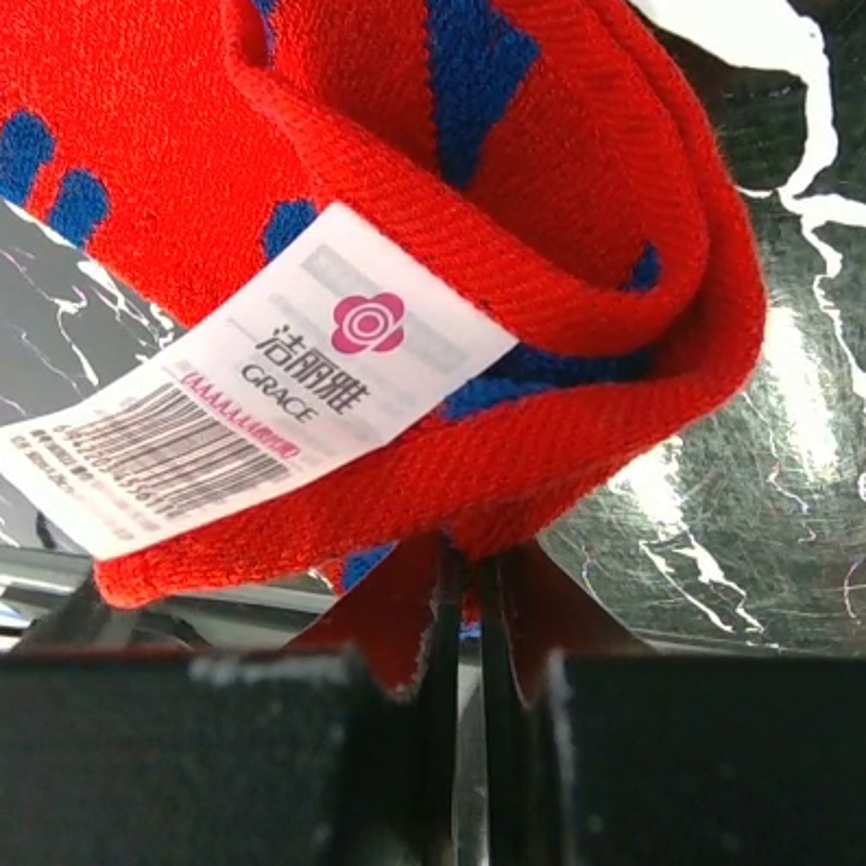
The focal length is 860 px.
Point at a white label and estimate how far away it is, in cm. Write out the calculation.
Position in the image: (345, 343)
Edges: (200, 324), (304, 483)
Apparent size = sqrt((304 - 200)^2 + (483 - 324)^2) = 190 px
True size ≈ 2.5 cm
Depth = focal length * true size / apparent size = 860 * 2.5 / 190 = 11.3 cm
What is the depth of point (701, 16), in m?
0.11
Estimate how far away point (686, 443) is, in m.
0.18
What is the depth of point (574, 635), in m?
0.08
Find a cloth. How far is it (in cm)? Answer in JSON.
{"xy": [184, 51], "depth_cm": 14.5}
